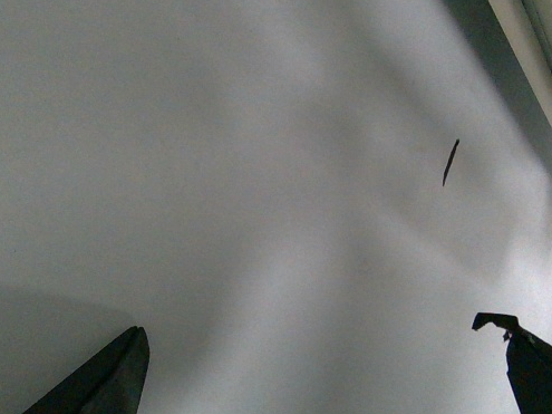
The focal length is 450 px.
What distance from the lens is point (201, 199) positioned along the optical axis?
0.111 m

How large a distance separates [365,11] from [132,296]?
114mm

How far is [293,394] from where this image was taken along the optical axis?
13.6cm

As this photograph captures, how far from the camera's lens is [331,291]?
0.147m

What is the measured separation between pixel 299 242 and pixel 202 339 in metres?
0.042

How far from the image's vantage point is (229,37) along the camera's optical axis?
11.3cm

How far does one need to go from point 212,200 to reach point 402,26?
10.0 cm

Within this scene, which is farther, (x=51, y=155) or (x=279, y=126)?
(x=279, y=126)

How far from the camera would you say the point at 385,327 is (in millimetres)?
172

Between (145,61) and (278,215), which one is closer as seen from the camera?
(145,61)

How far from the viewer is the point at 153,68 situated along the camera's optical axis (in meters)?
0.100

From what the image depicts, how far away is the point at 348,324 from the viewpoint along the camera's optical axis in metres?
0.155

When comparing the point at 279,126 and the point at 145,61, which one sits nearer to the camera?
the point at 145,61

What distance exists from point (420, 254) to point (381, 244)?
30 mm

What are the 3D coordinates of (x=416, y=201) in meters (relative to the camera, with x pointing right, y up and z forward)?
(0.057, 0.002, 0.179)

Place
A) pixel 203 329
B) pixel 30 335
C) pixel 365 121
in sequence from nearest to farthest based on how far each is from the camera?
pixel 30 335
pixel 203 329
pixel 365 121

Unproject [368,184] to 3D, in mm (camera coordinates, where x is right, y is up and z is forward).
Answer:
(32, 8, 156)

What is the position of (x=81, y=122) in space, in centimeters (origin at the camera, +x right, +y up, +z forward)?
(-3.9, 1.7, 9.1)

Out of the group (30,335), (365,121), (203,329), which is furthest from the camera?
(365,121)

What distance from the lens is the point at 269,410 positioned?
0.423ft

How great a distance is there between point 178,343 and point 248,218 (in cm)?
3.7

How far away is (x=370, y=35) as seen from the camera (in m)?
0.150
